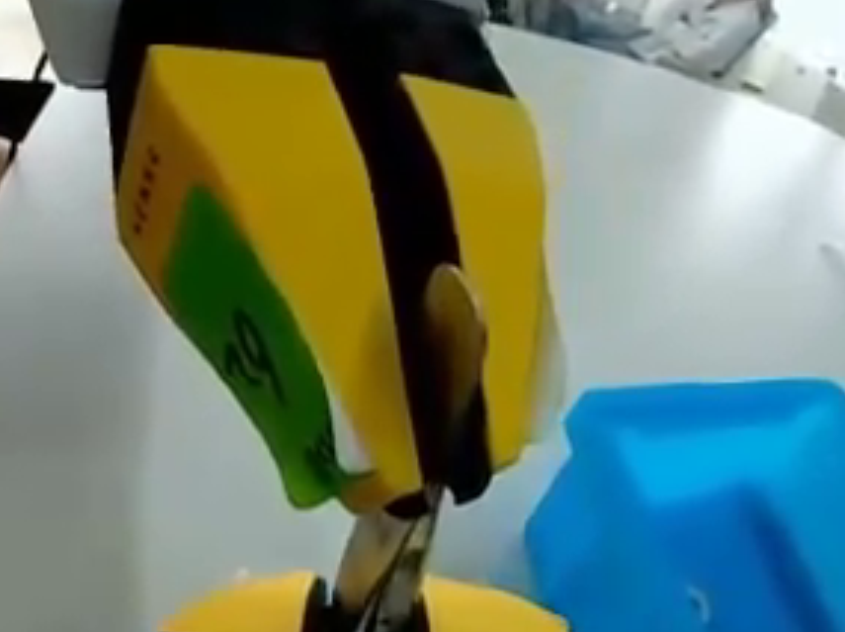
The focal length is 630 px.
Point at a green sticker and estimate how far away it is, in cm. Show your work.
Location: (223, 298)
Edge pixels: (178, 228), (340, 483)
Size in the image = √((340 - 178)² + (483 - 228)²) = 302 px
Actual size ≈ 3.1 cm
Distance from the camera = focal length × actual size / size in the image = 630 × 3.1 / 302 = 6.5 cm
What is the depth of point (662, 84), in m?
0.70
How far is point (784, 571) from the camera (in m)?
0.16
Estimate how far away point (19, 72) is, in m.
2.08
